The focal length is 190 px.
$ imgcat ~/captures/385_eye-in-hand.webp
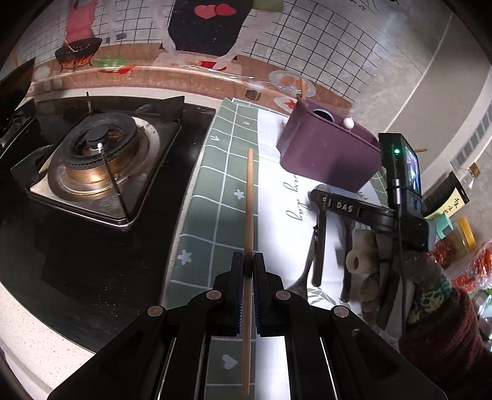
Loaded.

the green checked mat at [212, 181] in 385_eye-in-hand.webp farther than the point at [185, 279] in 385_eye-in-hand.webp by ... 7 centimeters
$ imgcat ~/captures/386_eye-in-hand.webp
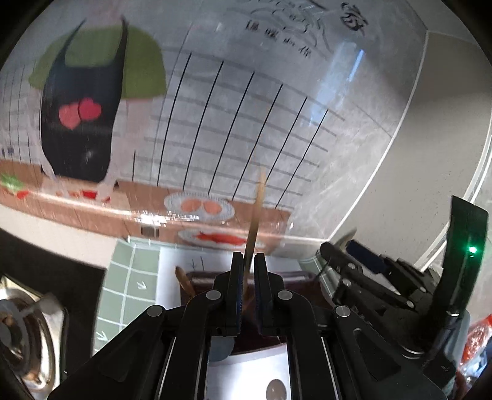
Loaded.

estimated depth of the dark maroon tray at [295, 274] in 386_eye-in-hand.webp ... 24 centimeters
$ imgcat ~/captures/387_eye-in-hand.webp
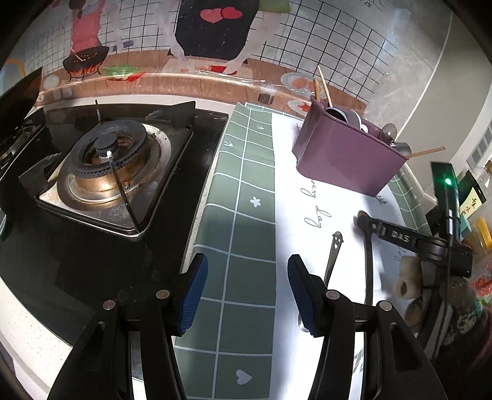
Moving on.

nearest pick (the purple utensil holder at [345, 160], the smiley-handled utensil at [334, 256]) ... the smiley-handled utensil
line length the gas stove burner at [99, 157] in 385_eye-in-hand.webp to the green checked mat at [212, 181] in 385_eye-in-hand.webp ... 14 centimeters
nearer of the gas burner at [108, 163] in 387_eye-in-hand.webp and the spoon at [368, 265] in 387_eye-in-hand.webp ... the gas burner
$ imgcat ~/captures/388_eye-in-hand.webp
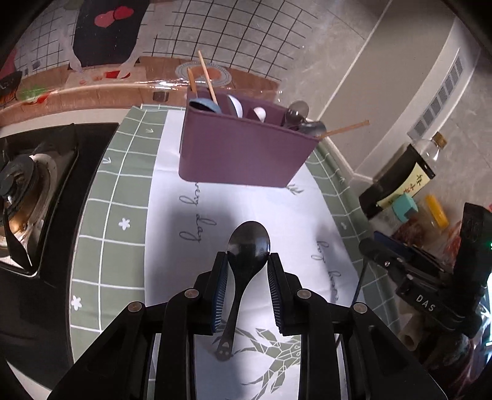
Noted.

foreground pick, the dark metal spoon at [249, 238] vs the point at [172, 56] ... the dark metal spoon at [249, 238]
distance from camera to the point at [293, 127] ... 27 centimeters
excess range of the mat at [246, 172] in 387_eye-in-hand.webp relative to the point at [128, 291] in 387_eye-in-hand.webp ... 12 centimeters
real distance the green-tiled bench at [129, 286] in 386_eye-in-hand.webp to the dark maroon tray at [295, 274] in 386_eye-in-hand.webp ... 25 centimeters
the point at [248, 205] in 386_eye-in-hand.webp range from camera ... 32 centimeters
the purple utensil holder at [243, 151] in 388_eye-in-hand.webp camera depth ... 23 centimeters
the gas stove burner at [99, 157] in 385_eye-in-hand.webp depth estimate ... 16 centimeters
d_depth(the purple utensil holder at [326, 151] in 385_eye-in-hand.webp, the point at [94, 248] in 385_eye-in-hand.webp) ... 12 centimeters
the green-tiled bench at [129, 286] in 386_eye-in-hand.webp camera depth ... 23 centimeters
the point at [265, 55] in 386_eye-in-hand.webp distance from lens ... 18 centimeters
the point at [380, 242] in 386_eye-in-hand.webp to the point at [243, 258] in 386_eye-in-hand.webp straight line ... 33 centimeters
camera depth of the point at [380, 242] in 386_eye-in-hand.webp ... 30 centimeters
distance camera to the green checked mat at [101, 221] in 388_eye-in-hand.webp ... 17 centimeters
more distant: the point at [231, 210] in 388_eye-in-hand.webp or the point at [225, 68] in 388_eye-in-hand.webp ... the point at [225, 68] in 388_eye-in-hand.webp
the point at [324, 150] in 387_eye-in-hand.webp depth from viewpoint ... 24 centimeters
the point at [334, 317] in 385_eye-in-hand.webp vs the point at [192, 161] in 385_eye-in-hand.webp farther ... the point at [192, 161] in 385_eye-in-hand.webp
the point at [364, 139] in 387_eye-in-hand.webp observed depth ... 21 centimeters
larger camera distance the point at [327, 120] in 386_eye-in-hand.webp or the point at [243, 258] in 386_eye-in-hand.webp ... the point at [327, 120] in 386_eye-in-hand.webp
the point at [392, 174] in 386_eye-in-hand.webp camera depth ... 29 centimeters
